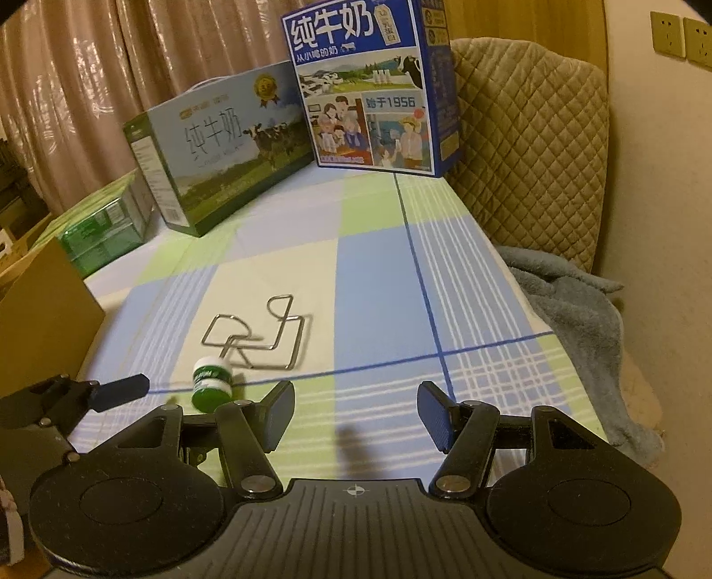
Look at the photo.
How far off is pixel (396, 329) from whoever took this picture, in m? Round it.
Around 0.25 m
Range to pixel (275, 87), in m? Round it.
Around 0.45 m
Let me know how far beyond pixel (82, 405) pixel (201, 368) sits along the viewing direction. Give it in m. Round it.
Around 0.07 m
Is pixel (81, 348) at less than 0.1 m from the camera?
No
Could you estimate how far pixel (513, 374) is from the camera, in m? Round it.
Around 0.20 m
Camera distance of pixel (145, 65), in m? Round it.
Around 0.88 m
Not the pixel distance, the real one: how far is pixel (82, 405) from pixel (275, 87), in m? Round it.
Around 0.52 m
